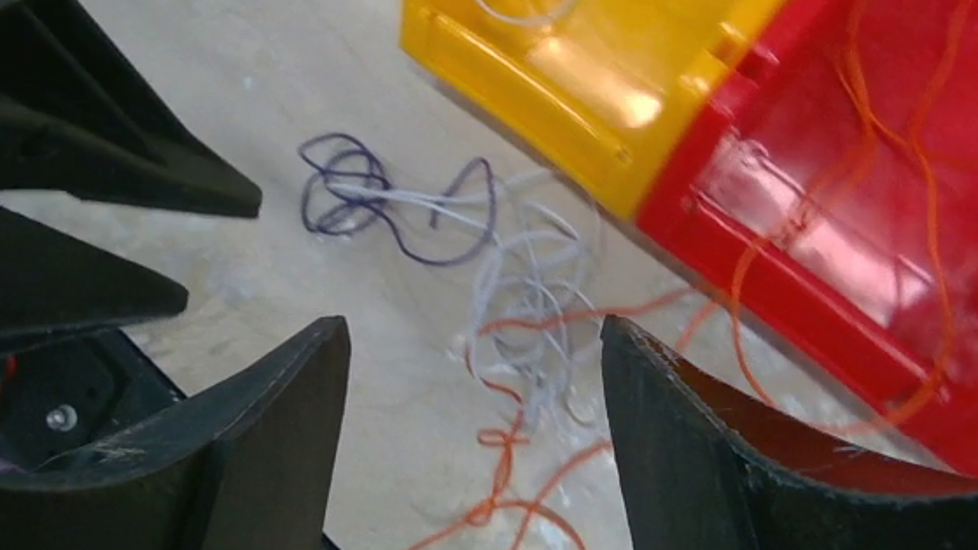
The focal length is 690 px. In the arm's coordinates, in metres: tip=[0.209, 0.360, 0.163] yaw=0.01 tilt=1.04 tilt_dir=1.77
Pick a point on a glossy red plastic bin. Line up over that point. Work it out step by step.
Glossy red plastic bin: at (704, 197)
Spot straight below the gripper: (583, 337)
Gap right in the image ≈ 0.049 m
Gap up in the image ≈ 0.048 m
Image right, in the arm's axes = (cos(yaw), sin(yaw)) = (cos(0.01), sin(0.01)) = (1.000, 0.010)
Image up, in the arm's axes = (-sin(yaw), cos(yaw)) = (-0.010, 1.000)
Move = gap right × image right + gap up × image up = 0.049 × (1.000, 0.010) + 0.048 × (-0.010, 1.000) = (0.049, 0.048) m
Target = tip + move = (0.209, 0.360) + (0.049, 0.048) = (0.258, 0.408) m
Distance to move = √(0.049² + 0.048²) = 0.069 m
Lined up already (within 0.02 m)? 0.069 ≥ 0.02, so no
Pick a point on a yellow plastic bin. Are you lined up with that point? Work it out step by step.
Yellow plastic bin: at (602, 83)
Spot straight below the gripper: (583, 337)
Gap right in the image ≈ 0.012 m
Gap up in the image ≈ 0.106 m
Image right, in the arm's axes = (cos(yaw), sin(yaw)) = (cos(0.01), sin(0.01)) = (1.000, 0.010)
Image up, in the arm's axes = (-sin(yaw), cos(yaw)) = (-0.010, 1.000)
Move = gap right × image right + gap up × image up = 0.012 × (1.000, 0.010) + 0.106 × (-0.010, 1.000) = (0.011, 0.106) m
Target = tip + move = (0.209, 0.360) + (0.011, 0.106) = (0.220, 0.466) m
Distance to move = √(0.011² + 0.106²) = 0.107 m
Lined up (within 0.02 m)? 0.107 ≥ 0.02, so no
